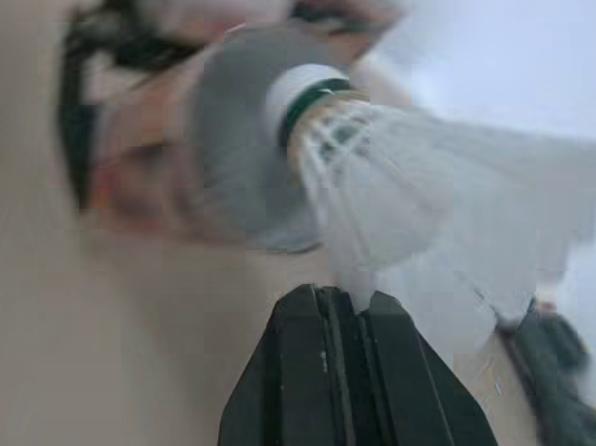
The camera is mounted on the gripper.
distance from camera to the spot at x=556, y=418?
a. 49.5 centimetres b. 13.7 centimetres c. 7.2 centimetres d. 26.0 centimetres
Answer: a
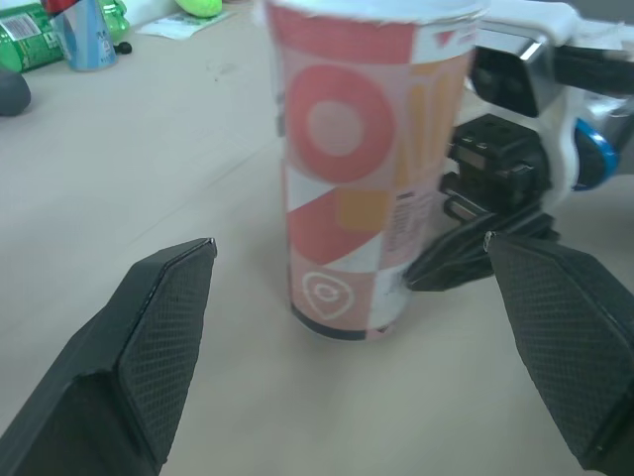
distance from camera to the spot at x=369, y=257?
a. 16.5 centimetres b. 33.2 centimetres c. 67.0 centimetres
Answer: a
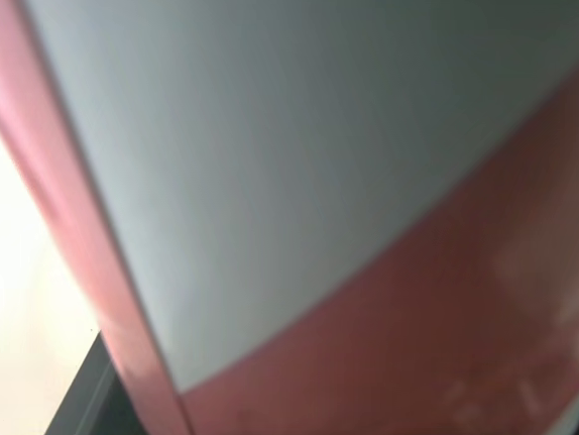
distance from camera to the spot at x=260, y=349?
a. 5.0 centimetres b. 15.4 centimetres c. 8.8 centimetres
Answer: a
